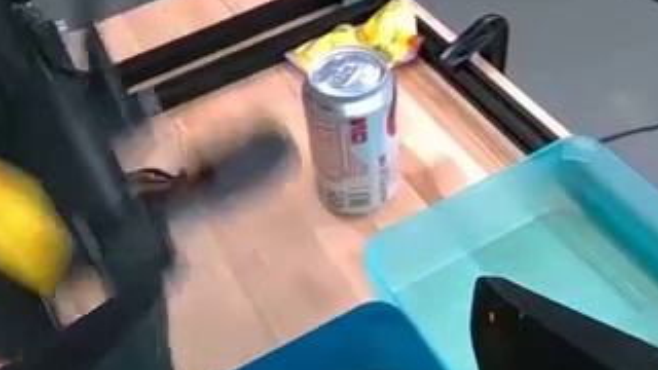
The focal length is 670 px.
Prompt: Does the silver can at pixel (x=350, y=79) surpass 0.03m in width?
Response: Yes

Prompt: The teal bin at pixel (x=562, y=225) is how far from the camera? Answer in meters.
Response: 0.491m

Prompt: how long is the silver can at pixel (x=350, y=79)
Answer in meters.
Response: 0.125m

